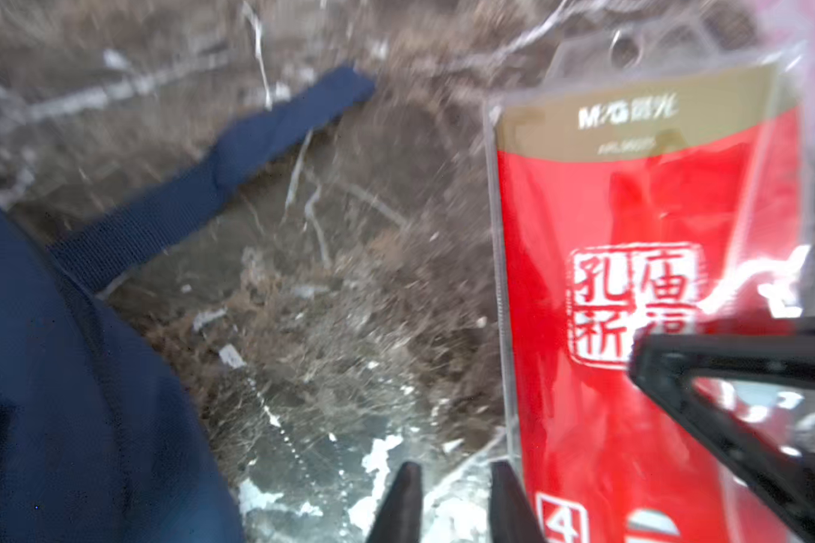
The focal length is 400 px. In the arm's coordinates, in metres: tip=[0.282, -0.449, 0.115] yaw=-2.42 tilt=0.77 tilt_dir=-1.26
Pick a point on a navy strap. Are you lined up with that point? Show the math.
Navy strap: at (149, 223)
Going straight down, the gripper lands at: (455, 482)
Gap right in the image: about -0.100 m
Gap up in the image: about 0.079 m
Image right, in the arm's axes = (cos(yaw), sin(yaw)) = (cos(-2.42), sin(-2.42)) = (-0.751, -0.661)
Image up, in the arm's axes = (-sin(yaw), cos(yaw)) = (0.661, -0.751)
Move = gap right * image right + gap up * image up = -0.100 * (-0.751, -0.661) + 0.079 * (0.661, -0.751) = (0.127, 0.007) m
Target = tip + move = (0.282, -0.449) + (0.127, 0.007) = (0.409, -0.442) m
Distance to move = sqrt(0.127^2 + 0.007^2) = 0.127 m
Lined up (within 0.02 m)? 0.127 >= 0.02, so no
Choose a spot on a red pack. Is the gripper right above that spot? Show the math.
Red pack: at (646, 169)
Going straight down, the gripper lands at: (455, 482)
Gap right in the image: about 0.058 m
Gap up in the image: about 0.078 m
Image right, in the arm's axes = (cos(yaw), sin(yaw)) = (cos(-2.42), sin(-2.42)) = (-0.751, -0.661)
Image up, in the arm's axes = (-sin(yaw), cos(yaw)) = (0.661, -0.751)
Move = gap right * image right + gap up * image up = 0.058 * (-0.751, -0.661) + 0.078 * (0.661, -0.751) = (0.008, -0.097) m
Target = tip + move = (0.282, -0.449) + (0.008, -0.097) = (0.290, -0.546) m
Distance to move = sqrt(0.008^2 + (-0.097)^2) = 0.097 m
Lined up (within 0.02 m)? 0.097 >= 0.02, so no
